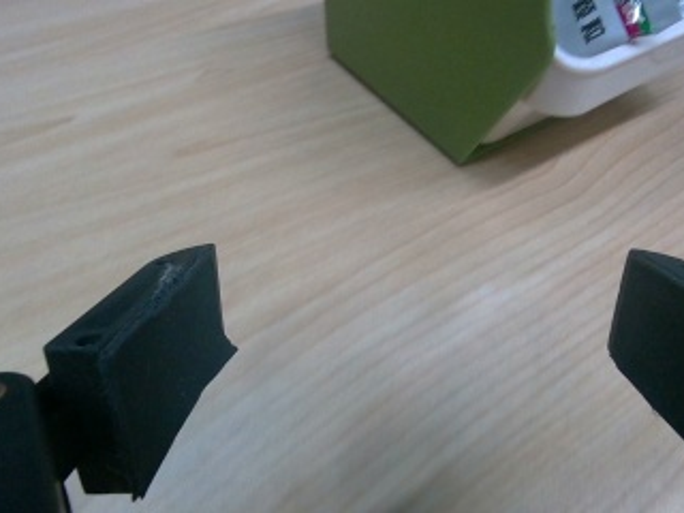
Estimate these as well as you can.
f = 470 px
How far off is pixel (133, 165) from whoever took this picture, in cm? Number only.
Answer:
21.5
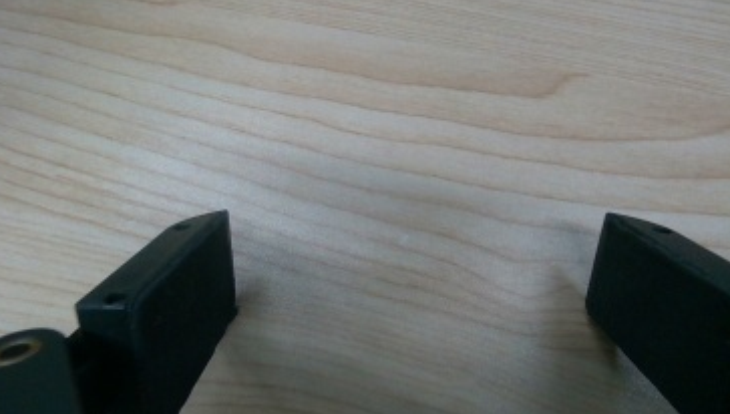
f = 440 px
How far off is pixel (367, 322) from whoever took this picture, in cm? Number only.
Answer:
9.9
